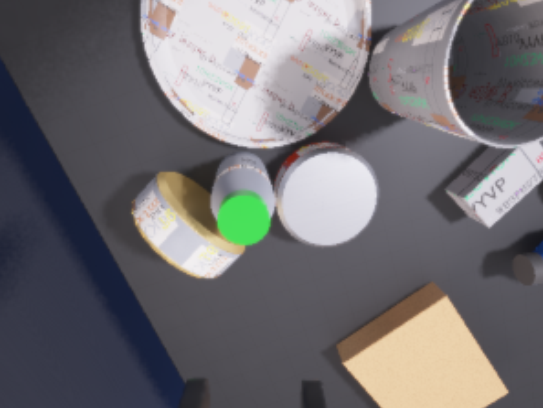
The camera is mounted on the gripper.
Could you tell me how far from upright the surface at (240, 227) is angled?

Around 90°

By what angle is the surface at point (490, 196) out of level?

Around 0°

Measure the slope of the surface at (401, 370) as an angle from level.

Around 0°

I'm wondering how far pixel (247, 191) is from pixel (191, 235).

Around 5.3 centimeters

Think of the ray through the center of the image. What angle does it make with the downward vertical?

Around 18°

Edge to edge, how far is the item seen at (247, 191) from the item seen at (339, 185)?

Around 0.7 centimeters

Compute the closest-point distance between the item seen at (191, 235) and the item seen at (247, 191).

Around 0.8 centimeters

